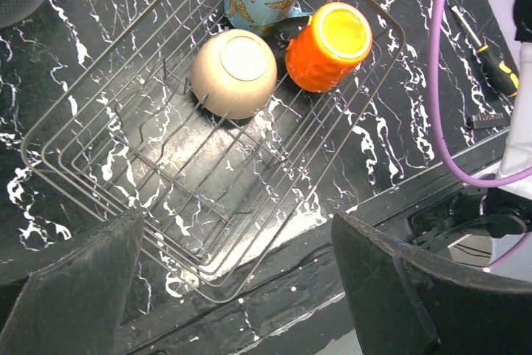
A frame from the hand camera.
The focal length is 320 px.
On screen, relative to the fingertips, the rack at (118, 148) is higher.
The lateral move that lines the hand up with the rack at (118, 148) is 15.7 cm to the left.
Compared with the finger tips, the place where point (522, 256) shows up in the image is lower.
